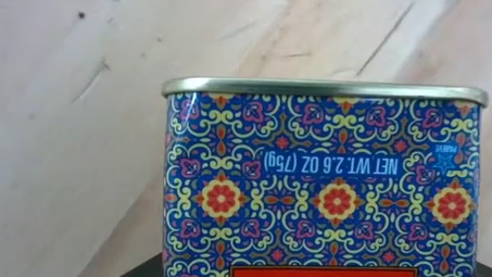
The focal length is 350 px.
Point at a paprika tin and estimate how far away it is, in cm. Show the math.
Pixel: (320, 224)
Edge pixels: (165, 229), (476, 229)
Span in pixels = 476 - 165 = 311 px
Real span: about 6.1 cm
Depth = focal length * real span / span in pixels = 350 * 6.1 / 311 = 6.9 cm
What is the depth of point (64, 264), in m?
0.104
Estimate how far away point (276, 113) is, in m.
0.064
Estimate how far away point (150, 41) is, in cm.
10.6
